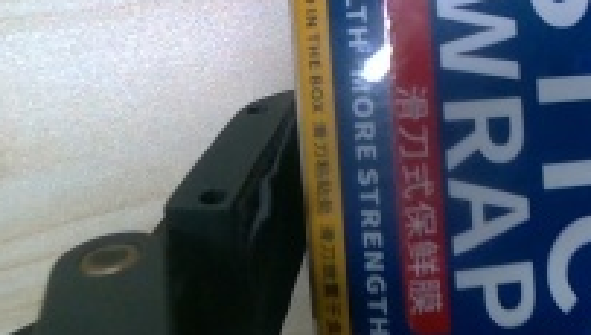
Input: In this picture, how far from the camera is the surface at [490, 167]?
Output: ~7.1 centimeters
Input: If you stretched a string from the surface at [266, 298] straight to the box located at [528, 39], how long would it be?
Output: ~4.4 centimeters
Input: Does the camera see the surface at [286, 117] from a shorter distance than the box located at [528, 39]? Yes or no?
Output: no
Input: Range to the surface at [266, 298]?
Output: ~8.0 centimeters
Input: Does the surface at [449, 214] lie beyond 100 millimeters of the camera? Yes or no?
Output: no
